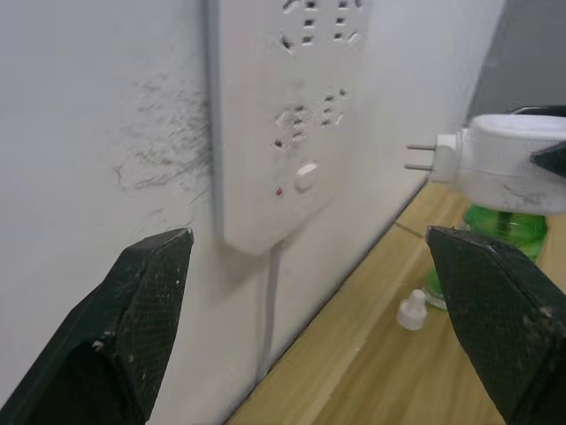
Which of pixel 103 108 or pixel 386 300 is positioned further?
pixel 386 300

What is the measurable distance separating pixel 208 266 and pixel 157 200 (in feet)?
0.192

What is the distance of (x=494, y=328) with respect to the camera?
0.232ft

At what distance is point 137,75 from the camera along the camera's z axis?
11.3cm

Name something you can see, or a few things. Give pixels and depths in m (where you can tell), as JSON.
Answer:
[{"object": "small white cap", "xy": [410, 310], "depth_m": 0.352}, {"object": "green bottle", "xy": [503, 226]}]

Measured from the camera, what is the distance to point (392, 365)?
0.326 meters

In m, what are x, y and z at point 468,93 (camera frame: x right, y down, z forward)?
(0.358, -0.228, 0.678)

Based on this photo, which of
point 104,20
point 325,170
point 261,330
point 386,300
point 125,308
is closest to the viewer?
point 125,308

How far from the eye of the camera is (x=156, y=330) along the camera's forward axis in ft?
0.238

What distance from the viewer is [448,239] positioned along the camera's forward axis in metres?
0.089

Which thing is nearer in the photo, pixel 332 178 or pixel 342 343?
pixel 332 178

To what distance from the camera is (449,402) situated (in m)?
0.298

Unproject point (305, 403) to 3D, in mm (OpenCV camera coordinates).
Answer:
(18, 162, 294)

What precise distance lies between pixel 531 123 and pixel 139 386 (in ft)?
0.670

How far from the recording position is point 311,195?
0.196 m

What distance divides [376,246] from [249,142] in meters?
0.361

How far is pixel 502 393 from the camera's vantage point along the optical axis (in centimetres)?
6.8

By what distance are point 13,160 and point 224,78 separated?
68 mm
